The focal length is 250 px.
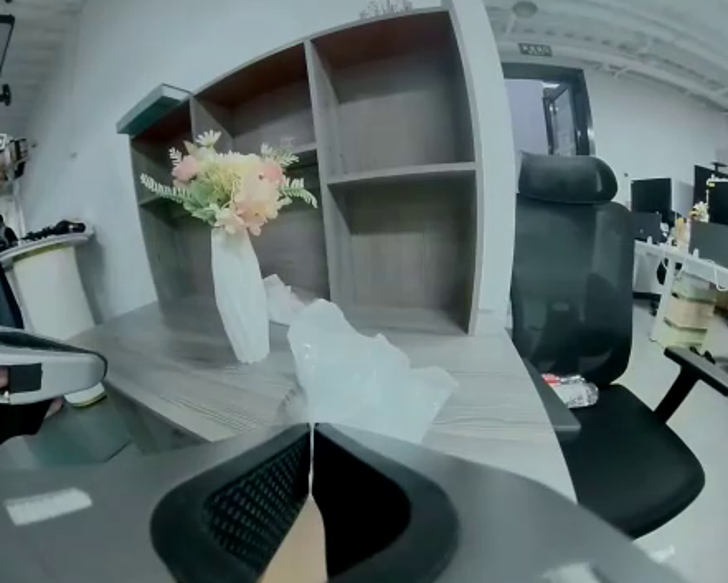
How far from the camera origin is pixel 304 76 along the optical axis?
452mm

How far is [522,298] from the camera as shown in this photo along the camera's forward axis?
70.4 centimetres

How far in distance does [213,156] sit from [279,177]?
92 mm

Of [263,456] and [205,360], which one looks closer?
[263,456]

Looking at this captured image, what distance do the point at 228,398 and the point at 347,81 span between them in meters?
0.635

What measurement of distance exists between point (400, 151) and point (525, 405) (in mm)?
477

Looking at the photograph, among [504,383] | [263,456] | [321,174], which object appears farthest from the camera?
[321,174]

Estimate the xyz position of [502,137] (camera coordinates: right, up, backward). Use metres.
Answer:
(0.275, 0.291, -0.426)

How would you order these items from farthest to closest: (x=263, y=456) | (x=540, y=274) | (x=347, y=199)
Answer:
1. (x=540, y=274)
2. (x=347, y=199)
3. (x=263, y=456)

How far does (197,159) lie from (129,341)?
1.501 feet

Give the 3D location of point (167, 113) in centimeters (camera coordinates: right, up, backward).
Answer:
(-48.1, 47.8, -44.6)

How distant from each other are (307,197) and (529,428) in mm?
374

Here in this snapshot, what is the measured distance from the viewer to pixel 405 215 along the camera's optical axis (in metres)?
0.523

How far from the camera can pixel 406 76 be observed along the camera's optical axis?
1.407ft

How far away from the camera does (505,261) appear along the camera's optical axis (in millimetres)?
496

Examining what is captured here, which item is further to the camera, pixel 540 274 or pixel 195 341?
pixel 540 274

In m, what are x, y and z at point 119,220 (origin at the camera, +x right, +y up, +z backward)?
(-1.062, 0.339, -0.771)

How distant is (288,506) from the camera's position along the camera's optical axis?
79 millimetres

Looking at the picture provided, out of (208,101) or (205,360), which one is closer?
(205,360)

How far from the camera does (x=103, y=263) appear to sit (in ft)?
2.933

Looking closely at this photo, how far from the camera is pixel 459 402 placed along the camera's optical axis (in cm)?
27.1

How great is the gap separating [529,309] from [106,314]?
204.0 centimetres

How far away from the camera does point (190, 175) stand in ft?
0.873
